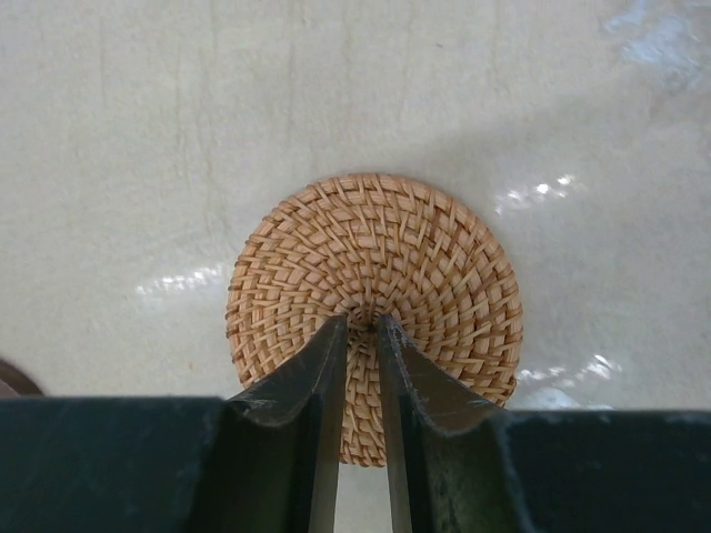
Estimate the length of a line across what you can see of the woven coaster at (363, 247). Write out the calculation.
True span ≈ 10.6 cm
Edges: (240, 378), (500, 247)
Span in the image = sqrt((500 - 240)^2 + (378 - 247)^2) = 291 px
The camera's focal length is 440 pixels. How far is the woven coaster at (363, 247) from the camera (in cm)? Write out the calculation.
Distance = focal length * true span / span in the image = 440 * 10.6 / 291 = 16.0 cm
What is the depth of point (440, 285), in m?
0.147
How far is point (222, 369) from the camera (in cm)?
17.4
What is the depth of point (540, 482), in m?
0.030
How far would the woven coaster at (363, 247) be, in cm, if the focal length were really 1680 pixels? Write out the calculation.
Distance = focal length * true span / span in the image = 1680 * 10.6 / 291 = 61.2 cm
